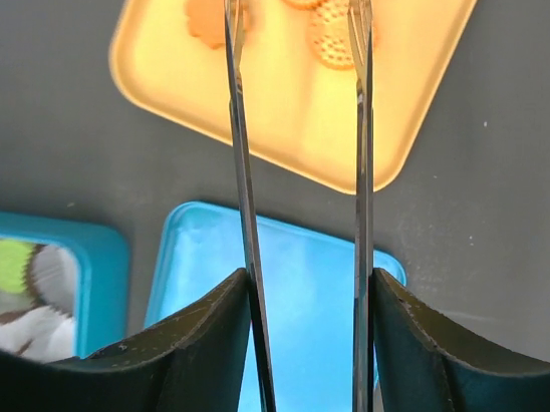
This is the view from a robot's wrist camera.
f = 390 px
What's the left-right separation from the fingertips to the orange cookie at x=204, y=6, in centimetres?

8 cm to the left

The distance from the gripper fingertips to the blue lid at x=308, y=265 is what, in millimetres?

153 mm

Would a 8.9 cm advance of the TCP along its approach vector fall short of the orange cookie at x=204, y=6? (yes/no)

Yes

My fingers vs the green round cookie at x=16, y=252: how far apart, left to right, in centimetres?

22 cm to the left

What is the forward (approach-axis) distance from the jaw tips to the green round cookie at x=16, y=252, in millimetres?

85 mm

